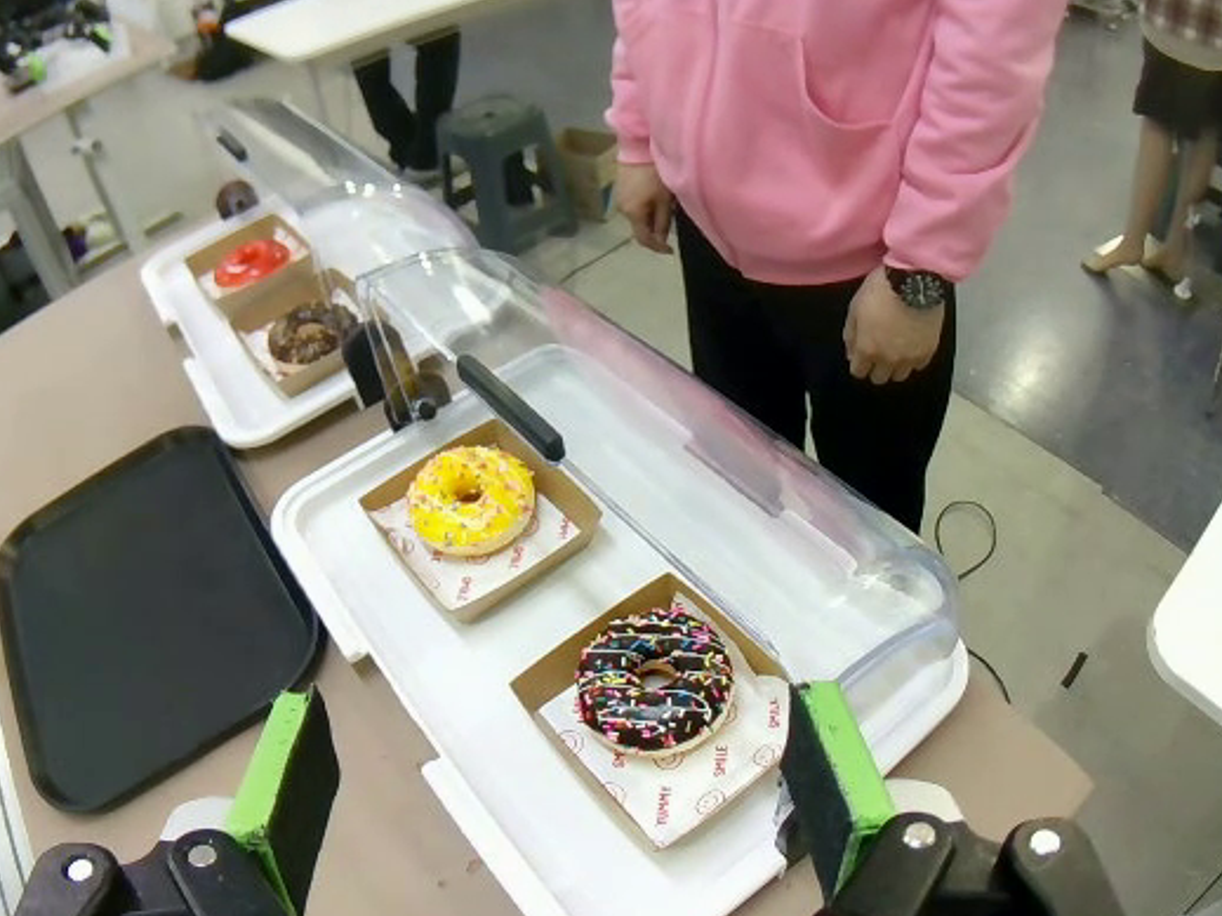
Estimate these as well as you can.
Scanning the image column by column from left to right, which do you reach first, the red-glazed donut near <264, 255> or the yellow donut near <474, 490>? the red-glazed donut
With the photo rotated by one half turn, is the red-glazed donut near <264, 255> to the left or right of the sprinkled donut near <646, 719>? right
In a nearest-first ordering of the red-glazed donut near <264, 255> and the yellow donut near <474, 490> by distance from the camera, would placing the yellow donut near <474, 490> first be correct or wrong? correct
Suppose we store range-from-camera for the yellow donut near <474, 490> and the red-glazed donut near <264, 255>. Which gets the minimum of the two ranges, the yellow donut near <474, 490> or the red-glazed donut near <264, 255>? the yellow donut
